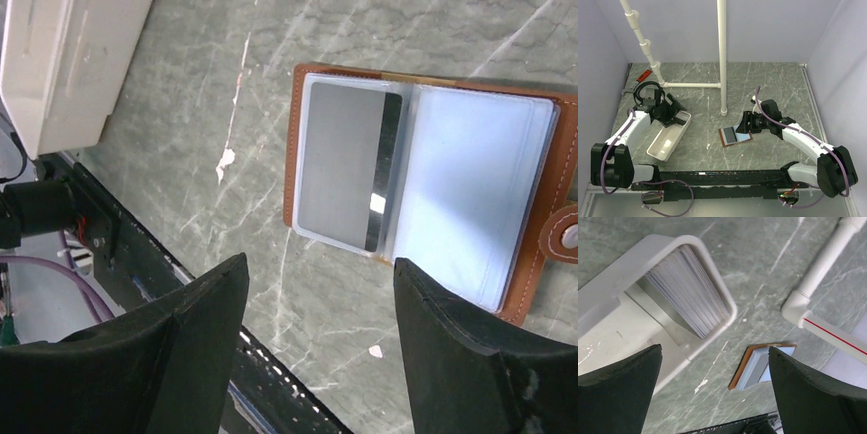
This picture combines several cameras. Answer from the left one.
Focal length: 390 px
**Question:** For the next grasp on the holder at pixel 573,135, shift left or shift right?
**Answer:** right

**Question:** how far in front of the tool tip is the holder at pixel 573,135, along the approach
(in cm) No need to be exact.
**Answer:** 4 centimetres

